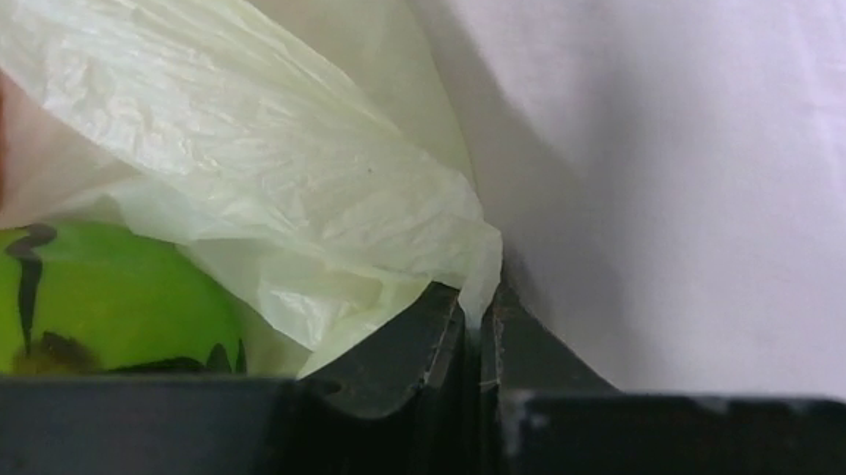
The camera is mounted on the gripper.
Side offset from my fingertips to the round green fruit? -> That's 91 millimetres left.
